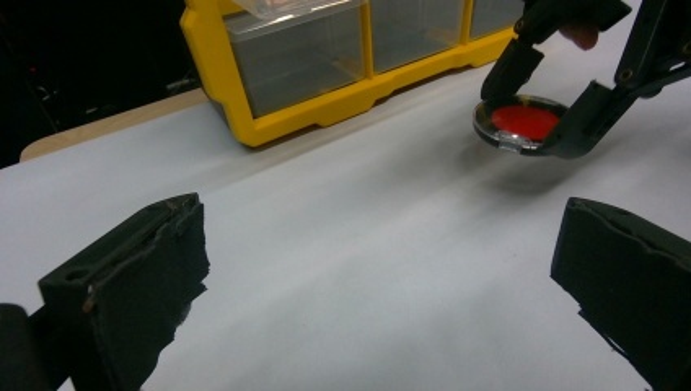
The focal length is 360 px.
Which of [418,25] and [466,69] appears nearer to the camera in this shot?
[418,25]

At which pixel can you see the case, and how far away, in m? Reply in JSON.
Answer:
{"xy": [523, 124], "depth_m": 0.211}

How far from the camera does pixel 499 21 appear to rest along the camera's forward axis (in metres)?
0.384

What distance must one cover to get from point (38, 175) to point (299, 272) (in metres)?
0.275

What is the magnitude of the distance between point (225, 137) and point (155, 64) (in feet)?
5.331

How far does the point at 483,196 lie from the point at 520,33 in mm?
104

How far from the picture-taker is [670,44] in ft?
0.502

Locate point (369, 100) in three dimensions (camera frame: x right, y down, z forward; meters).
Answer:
(0.022, -0.090, 0.332)

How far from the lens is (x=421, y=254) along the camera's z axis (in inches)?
8.20

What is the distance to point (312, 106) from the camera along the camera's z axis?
1.003 ft

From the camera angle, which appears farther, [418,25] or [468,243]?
[418,25]

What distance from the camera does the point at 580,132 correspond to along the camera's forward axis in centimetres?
17.7

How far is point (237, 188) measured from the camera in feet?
0.891

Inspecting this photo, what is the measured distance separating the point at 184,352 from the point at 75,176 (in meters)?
0.221

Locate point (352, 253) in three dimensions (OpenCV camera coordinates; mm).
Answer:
(4, 35, 214)

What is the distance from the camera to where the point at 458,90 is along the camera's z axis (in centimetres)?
35.2

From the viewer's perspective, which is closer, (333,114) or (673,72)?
(673,72)

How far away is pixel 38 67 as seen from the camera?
138.8cm
